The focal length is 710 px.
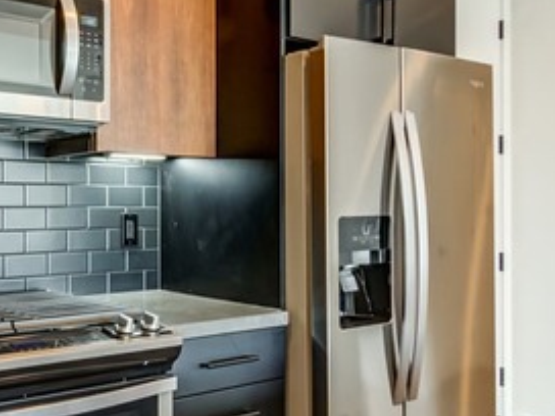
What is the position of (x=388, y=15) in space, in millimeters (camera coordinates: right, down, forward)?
(383, -693, 2641)

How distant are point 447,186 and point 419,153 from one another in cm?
21

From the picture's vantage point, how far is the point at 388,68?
7.70 ft

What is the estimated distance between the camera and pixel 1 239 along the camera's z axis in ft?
7.39

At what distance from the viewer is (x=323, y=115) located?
218 cm

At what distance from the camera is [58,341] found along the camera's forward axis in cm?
165

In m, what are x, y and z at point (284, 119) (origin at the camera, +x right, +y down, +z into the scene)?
(0.01, -0.28, 2.28)

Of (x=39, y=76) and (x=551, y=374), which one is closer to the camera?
(x=39, y=76)

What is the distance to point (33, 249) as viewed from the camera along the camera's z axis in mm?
2342

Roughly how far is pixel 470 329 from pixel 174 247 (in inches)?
43.2

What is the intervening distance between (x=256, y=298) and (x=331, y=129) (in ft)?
2.02

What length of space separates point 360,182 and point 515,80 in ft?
8.06

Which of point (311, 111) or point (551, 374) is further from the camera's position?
point (551, 374)

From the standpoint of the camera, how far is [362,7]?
2561 mm

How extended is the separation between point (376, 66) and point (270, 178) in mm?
482

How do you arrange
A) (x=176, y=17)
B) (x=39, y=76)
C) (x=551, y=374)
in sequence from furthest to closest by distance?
(x=551, y=374) > (x=176, y=17) > (x=39, y=76)

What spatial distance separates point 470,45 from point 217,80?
213 cm

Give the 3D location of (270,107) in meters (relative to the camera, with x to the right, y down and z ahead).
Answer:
(-0.03, -0.33, 2.33)

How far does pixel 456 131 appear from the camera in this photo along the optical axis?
2.59 meters

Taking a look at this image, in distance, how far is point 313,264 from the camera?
7.27 ft

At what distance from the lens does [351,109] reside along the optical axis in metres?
2.24

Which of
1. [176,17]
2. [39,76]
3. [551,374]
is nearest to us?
[39,76]

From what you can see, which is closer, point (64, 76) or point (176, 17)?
point (64, 76)
